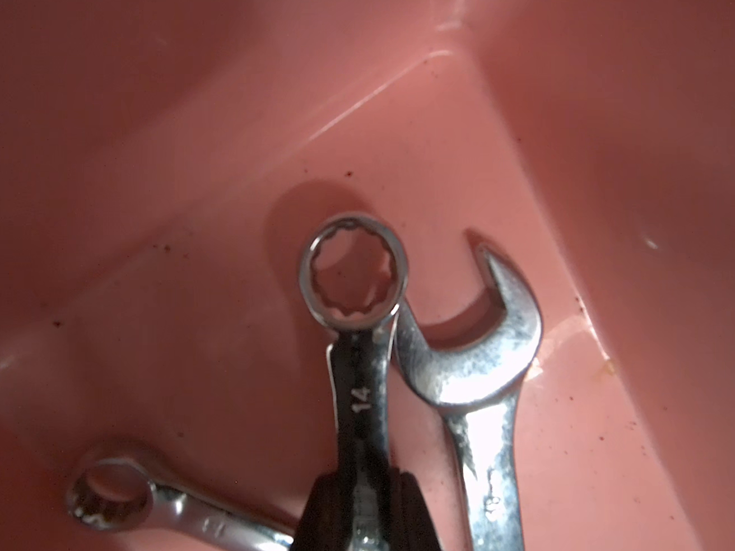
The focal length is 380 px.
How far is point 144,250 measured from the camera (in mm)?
81

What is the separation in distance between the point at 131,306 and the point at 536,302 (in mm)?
92

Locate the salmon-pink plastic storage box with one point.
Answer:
[678, 134]

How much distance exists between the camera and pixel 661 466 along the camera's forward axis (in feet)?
0.334

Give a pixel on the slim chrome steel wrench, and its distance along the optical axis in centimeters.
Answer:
[361,396], 8.3 centimeters

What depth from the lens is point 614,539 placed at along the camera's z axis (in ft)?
0.347

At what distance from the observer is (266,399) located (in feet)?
0.292

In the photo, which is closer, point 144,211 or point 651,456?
point 144,211

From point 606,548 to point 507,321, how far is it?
0.248 ft

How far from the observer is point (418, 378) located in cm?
8.7

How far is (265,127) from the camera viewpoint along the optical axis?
77mm

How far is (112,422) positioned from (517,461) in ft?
0.330

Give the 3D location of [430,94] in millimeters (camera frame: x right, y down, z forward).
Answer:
(13, -36, 80)

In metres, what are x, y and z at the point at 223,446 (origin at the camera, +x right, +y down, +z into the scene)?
(-0.035, 0.039, 0.091)

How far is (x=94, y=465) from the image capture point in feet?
0.298

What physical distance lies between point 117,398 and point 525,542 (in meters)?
0.112

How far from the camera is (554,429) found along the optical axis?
0.096 metres

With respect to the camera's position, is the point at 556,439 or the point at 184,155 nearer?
the point at 184,155
